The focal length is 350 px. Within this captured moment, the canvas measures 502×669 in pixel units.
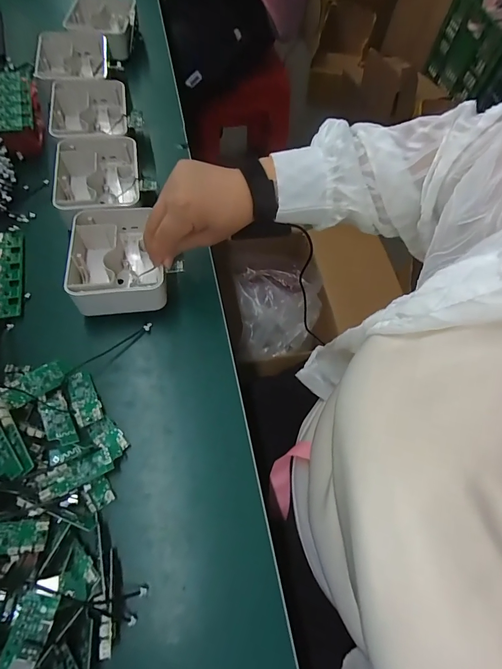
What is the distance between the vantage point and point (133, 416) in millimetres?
357

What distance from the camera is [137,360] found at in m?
0.39

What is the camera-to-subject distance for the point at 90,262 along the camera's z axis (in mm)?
428

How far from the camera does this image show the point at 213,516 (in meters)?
0.33

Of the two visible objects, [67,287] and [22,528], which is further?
[67,287]

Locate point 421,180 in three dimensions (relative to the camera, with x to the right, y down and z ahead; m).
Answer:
(0.166, -0.150, 0.342)

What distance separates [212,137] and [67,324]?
1.11 m

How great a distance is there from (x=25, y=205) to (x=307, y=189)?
0.36m

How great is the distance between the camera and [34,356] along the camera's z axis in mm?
373

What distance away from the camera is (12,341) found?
373 mm

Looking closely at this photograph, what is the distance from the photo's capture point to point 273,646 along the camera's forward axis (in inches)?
11.36

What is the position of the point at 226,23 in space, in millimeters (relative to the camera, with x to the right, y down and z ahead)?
(-63, -781, 883)

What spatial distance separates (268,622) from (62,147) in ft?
1.87

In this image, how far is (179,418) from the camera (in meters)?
0.36

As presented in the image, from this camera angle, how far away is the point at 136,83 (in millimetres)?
587

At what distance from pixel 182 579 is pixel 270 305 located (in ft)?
2.11

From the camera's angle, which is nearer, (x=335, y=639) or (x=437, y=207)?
(x=437, y=207)

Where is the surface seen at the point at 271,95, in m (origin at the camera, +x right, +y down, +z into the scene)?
(0.066, -0.793, 1.166)

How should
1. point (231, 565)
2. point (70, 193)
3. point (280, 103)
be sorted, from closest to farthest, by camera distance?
point (231, 565), point (70, 193), point (280, 103)

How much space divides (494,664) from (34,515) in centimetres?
31.9

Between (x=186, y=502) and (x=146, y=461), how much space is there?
5.4 cm

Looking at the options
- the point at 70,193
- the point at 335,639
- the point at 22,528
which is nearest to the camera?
the point at 22,528
